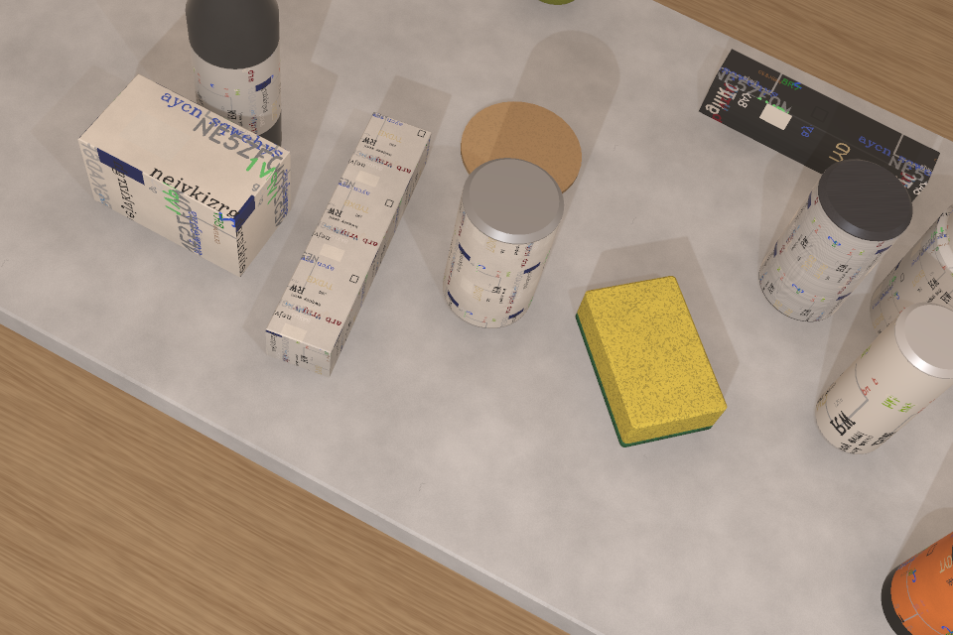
Query: Of the coaster seen at (x=522, y=140) and the can seen at (x=501, y=241), which has the smaller depth?
Result: the can
Query: What's the camera depth reading for the box seen at (x=347, y=246)?
Result: 78.7 cm
Query: Is pixel (x=2, y=337) less than 280 cm out from the lens?
Result: yes
Query: What's the camera's distance to pixel (x=468, y=236)?
Result: 73.0 cm
Query: Estimate the real-world distance between the box seen at (x=347, y=246) and the can seen at (x=501, y=241).
Result: 12.9 cm
Query: Tell me how far into the scene pixel (x=273, y=182) sits, measured from the camera.
Result: 77.6 cm
Query: How far apart, point to point, are pixel (x=2, y=337) and the coaster seen at (x=522, y=140)?
Result: 103.9 cm
Query: What is the depth value of pixel (x=600, y=374)?
Result: 79.9 cm
